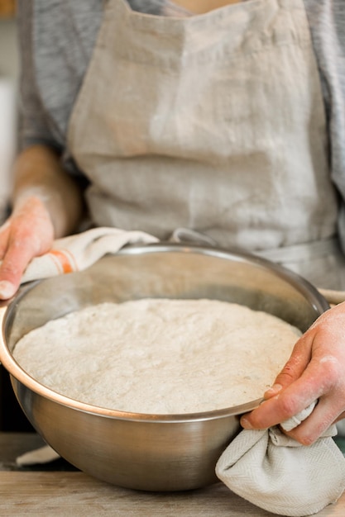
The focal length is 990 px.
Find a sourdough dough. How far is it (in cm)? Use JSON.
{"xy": [160, 353], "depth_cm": 91.7}
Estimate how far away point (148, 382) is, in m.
0.86
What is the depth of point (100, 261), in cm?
103.8
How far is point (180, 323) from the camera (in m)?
0.98
